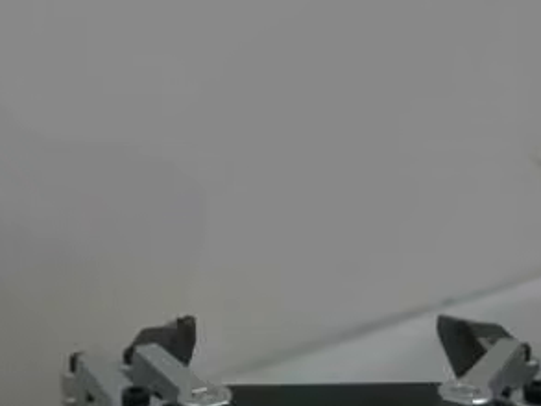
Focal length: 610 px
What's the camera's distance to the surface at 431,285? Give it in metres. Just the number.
0.679

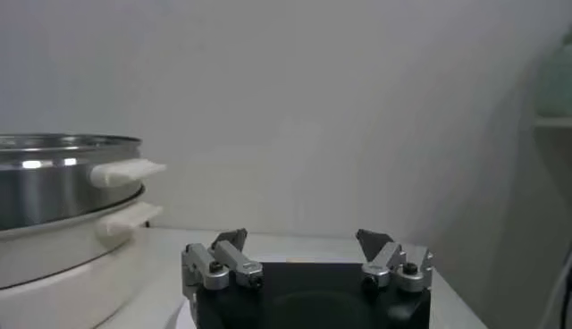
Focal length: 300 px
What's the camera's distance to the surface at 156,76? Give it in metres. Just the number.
0.659

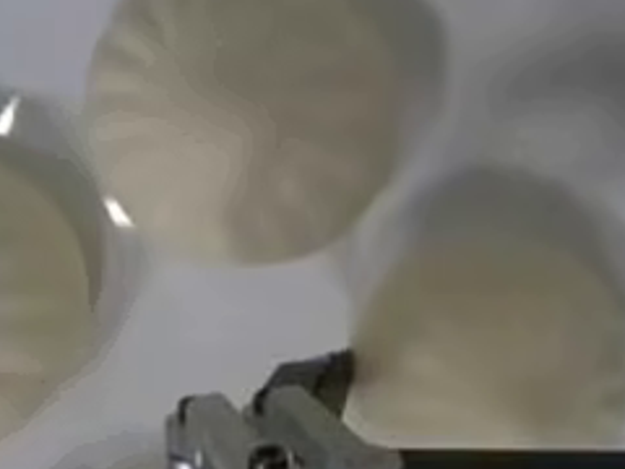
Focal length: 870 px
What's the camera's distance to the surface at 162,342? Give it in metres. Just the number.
0.260

